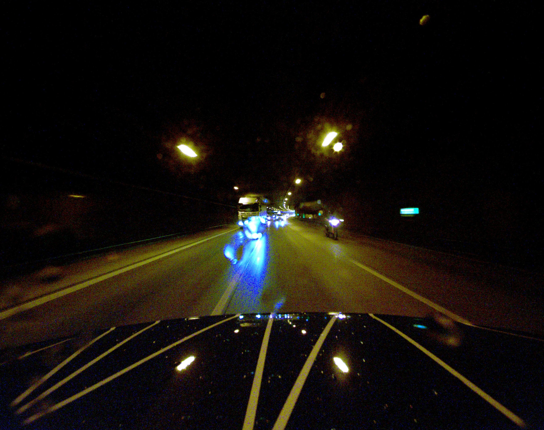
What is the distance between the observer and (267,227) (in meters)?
25.3

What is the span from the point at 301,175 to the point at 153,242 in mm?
12805

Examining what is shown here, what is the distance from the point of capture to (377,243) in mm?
9830

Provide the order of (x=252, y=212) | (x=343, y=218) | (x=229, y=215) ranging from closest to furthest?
(x=343, y=218) < (x=252, y=212) < (x=229, y=215)

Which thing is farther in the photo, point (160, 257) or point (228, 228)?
point (228, 228)

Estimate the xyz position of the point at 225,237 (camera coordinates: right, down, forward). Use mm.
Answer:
(-3737, 1607, 14884)

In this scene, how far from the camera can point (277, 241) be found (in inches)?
456

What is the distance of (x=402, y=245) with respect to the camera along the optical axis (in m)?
9.10

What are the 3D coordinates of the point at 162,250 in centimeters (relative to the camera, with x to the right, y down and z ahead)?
(-586, 174, 1010)

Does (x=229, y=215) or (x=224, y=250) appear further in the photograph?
(x=229, y=215)

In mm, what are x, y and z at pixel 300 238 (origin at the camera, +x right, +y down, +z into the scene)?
(1836, 1441, 12955)

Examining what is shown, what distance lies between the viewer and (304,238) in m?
12.9

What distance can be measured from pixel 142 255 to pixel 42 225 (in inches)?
132

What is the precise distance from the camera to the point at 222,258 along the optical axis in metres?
7.56

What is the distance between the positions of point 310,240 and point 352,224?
29.3ft

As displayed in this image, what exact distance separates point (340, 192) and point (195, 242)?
15822mm

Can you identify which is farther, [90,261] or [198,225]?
[198,225]

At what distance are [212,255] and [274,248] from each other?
3.01 meters

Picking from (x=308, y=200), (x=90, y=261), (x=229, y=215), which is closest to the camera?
(x=90, y=261)

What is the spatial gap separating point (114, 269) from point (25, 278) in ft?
6.87

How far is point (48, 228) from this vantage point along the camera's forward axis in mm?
7159

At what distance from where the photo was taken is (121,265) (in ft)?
22.8

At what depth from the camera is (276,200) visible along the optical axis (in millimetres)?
44844
